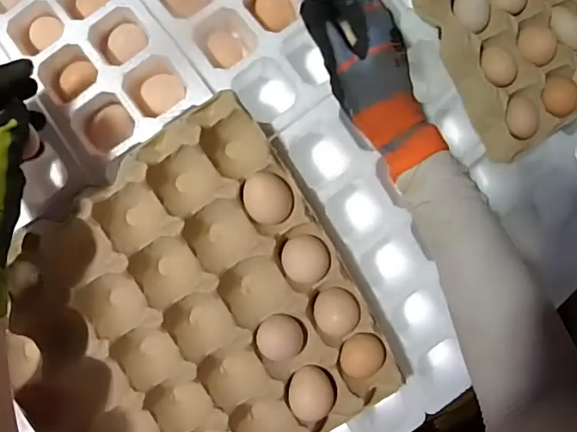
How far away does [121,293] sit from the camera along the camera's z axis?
41.4 cm

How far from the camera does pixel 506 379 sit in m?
0.352

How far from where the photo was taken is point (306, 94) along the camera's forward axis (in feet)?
1.457

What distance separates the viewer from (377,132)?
0.392 metres

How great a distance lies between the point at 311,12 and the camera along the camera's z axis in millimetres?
385

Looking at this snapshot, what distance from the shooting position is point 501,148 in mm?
454

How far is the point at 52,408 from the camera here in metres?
0.383

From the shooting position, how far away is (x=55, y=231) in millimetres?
388

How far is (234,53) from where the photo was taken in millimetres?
473
